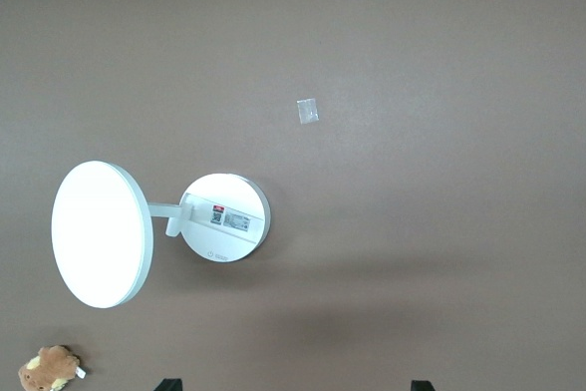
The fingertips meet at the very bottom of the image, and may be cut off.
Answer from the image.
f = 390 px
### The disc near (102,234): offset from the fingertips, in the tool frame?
Shift 16.3 centimetres to the left, 5.6 centimetres up and 14.2 centimetres forward.

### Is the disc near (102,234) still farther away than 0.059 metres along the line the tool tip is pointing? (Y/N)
Y

